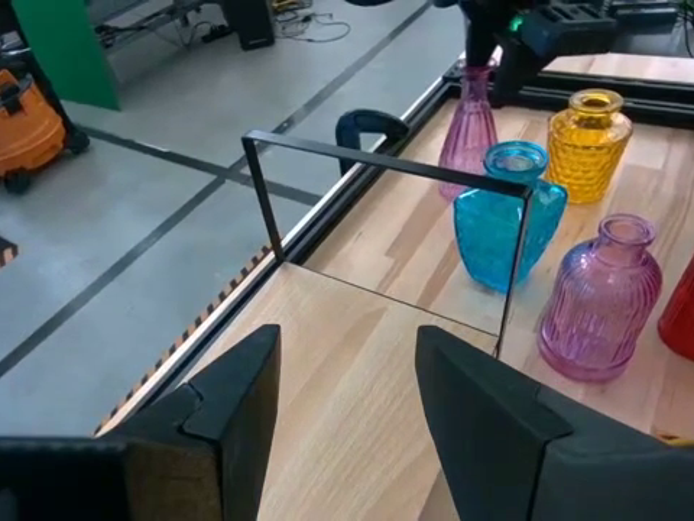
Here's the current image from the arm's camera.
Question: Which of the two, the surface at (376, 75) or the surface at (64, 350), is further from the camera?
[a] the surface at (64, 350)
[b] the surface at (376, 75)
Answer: b

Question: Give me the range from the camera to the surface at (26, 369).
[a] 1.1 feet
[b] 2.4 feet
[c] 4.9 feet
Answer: c

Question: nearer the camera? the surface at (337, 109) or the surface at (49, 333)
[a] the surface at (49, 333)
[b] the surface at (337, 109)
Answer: a

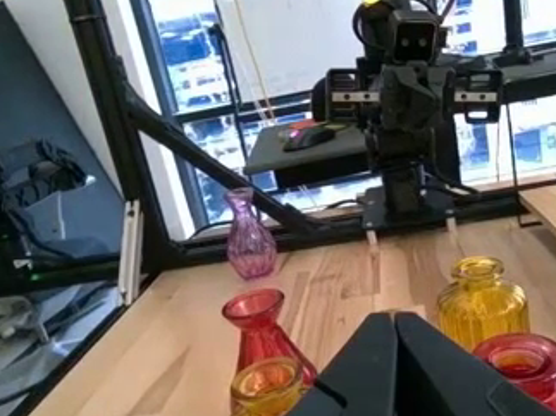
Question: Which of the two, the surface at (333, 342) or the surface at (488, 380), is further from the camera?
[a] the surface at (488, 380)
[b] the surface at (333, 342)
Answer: b

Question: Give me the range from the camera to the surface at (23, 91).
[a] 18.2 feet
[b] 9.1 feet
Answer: b

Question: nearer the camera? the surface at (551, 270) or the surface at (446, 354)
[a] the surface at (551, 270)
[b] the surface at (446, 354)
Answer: b

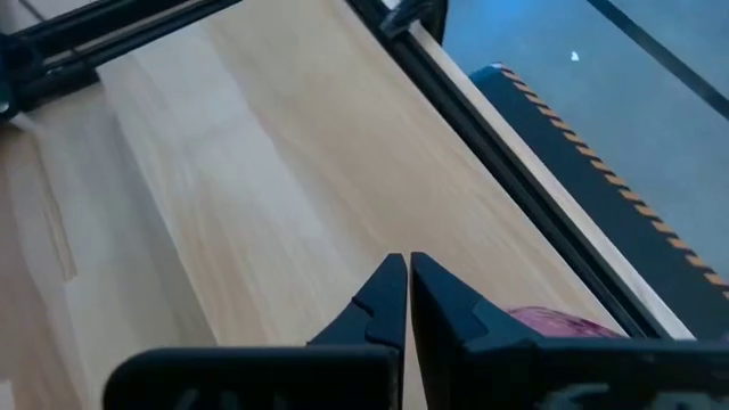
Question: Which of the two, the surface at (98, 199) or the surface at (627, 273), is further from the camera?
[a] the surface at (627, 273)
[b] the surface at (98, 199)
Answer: b

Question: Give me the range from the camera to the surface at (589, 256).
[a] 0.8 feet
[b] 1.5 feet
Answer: a

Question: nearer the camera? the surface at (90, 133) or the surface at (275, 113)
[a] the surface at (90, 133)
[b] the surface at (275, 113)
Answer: b

